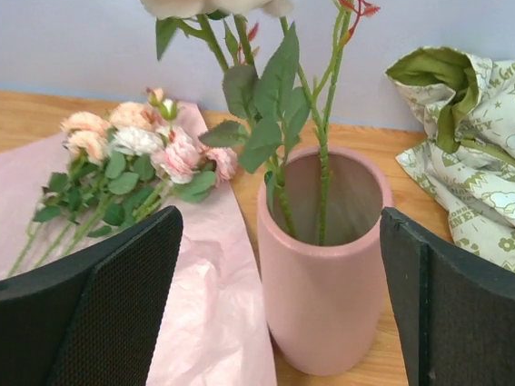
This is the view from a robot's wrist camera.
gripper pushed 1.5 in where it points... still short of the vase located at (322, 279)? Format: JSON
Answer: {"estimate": false}
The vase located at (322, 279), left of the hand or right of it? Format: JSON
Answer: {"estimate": "right"}
